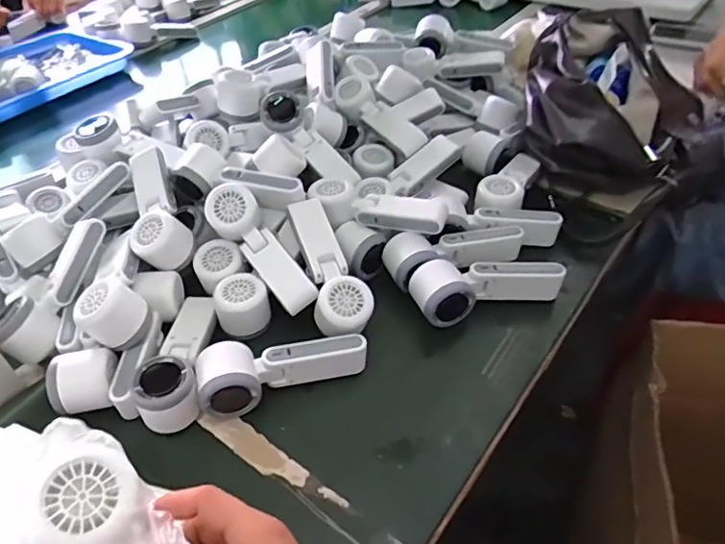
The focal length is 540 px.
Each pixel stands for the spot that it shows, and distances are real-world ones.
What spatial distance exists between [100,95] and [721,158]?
1.144 metres

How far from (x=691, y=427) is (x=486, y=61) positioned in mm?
727

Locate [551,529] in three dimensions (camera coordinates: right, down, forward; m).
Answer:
(0.379, 0.517, 1.112)

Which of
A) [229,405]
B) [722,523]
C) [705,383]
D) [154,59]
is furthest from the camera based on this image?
[154,59]

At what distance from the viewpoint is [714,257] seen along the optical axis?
900 millimetres

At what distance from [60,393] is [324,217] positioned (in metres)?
0.322

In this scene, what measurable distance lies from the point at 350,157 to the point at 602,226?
0.341 m

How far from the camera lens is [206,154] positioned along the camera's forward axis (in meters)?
0.650

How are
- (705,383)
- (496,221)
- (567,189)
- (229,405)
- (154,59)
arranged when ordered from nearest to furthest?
(229,405) < (496,221) < (567,189) < (705,383) < (154,59)

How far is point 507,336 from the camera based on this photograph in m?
0.592

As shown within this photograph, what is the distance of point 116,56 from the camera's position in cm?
113.0

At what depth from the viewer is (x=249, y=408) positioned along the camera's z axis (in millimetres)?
515

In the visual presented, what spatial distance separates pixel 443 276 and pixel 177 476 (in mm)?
356

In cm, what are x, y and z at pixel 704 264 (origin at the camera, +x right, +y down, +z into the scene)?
(55.3, -1.2, 91.3)

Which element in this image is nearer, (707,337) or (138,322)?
(138,322)

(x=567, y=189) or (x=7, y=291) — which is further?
(x=567, y=189)

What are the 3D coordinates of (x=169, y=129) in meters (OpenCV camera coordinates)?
(-0.295, -0.218, 0.808)

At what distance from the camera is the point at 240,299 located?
1.879 ft

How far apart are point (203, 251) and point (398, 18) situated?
1.024 m

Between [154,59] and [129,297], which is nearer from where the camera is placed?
[129,297]

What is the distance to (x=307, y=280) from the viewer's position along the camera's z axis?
0.580 m

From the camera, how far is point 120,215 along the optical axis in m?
0.661

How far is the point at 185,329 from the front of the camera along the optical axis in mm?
559
